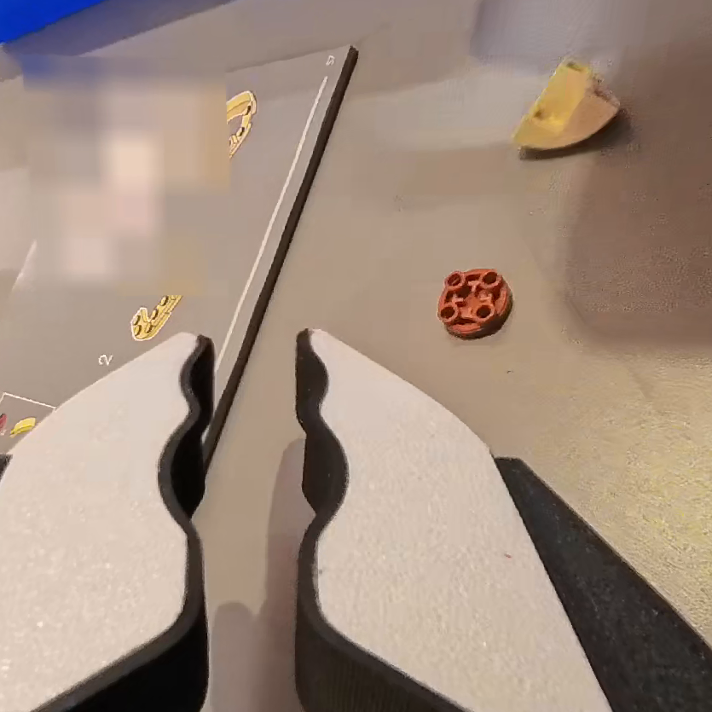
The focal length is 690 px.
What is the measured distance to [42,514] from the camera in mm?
78

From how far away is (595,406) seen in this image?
140 mm

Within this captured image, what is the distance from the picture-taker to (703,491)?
0.13 metres

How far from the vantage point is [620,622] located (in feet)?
0.25

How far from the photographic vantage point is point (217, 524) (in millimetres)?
167

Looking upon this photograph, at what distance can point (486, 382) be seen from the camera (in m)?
0.15

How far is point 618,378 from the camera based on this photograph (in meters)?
0.14

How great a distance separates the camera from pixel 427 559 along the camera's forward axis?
3.13 inches
